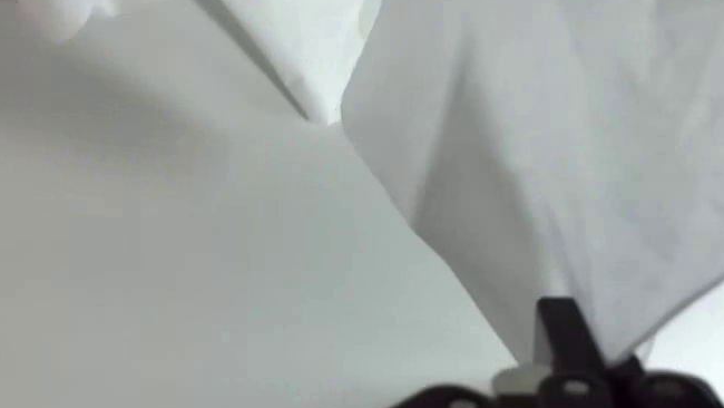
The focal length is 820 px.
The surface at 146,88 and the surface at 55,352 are 6.9in apart.
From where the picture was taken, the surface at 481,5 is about 7.4in away.
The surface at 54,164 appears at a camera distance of 17.9in.
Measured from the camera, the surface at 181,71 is 17.8in away.
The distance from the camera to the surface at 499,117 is 7.1in.
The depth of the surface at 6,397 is 20.0in.
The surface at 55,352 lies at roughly 19.8in from the camera.
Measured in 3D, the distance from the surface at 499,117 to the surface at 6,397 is 17.0in.
